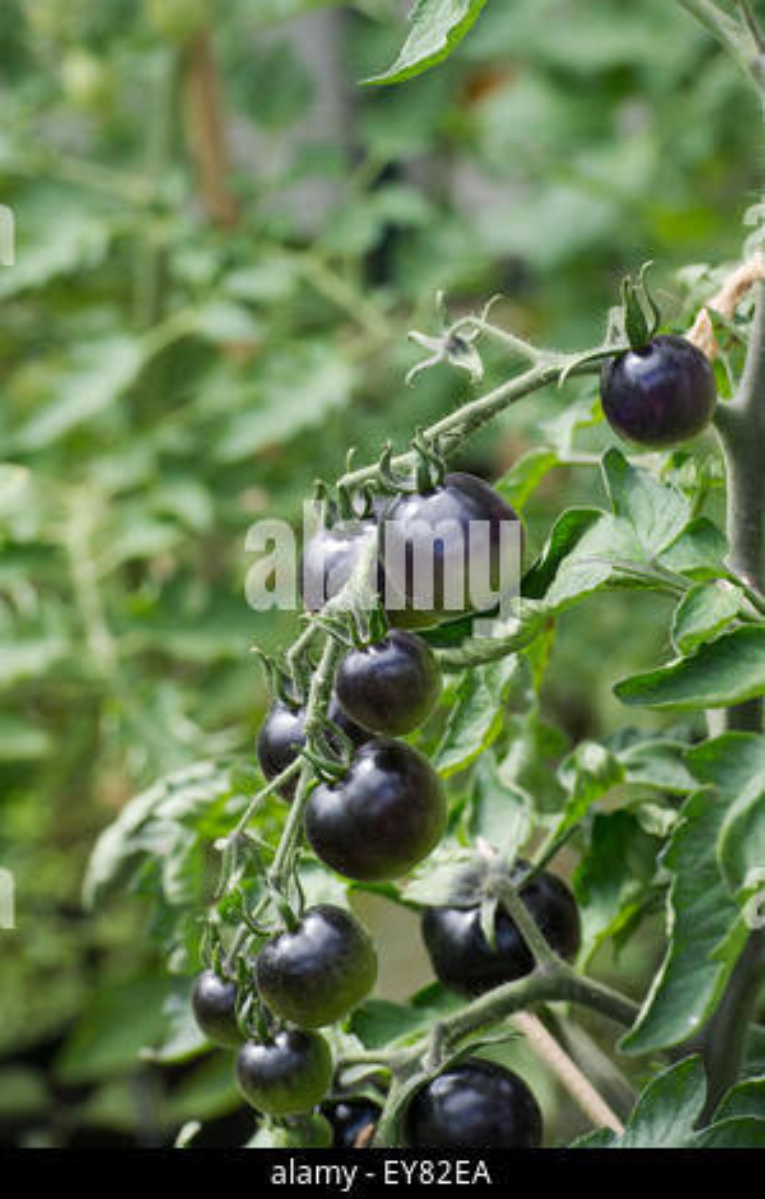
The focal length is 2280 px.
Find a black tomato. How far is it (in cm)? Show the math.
Location: (511, 947)
Endpoints: (432, 963), (575, 909)
Size in the image = √((575 − 432)² + (963 − 909)²) = 153 px
Physical size ≈ 3.6 cm
Depth = focal length × physical size / size in the image = 2280 × 3.6 / 153 = 53.6 cm
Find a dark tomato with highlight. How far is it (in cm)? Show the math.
Location: (378, 812)
Endpoints: (327, 863), (429, 764)
Size in the image = √((429 − 327)² + (863 − 764)²) = 142 px
Physical size ≈ 2.8 cm
Depth = focal length × physical size / size in the image = 2280 × 2.8 / 142 = 45.0 cm
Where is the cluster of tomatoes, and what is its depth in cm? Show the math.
Location: (409, 804)
Endpoints: (340, 1141), (615, 360)
Size in the image = √((615 − 340)² + (1141 − 360)²) = 828 px
Physical size ≈ 16.7 cm
Depth = focal length × physical size / size in the image = 2280 × 16.7 / 828 = 46.0 cm
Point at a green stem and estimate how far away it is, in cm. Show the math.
Location: (475, 414)
Endpoints: (340, 485), (618, 348)
Size in the image = √((618 − 340)² + (485 − 348)²) = 310 px
Physical size ≈ 6.3 cm
Depth = focal length × physical size / size in the image = 2280 × 6.3 / 310 = 46.3 cm
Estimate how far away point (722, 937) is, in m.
0.458
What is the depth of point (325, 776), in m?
0.451
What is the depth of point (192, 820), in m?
0.576
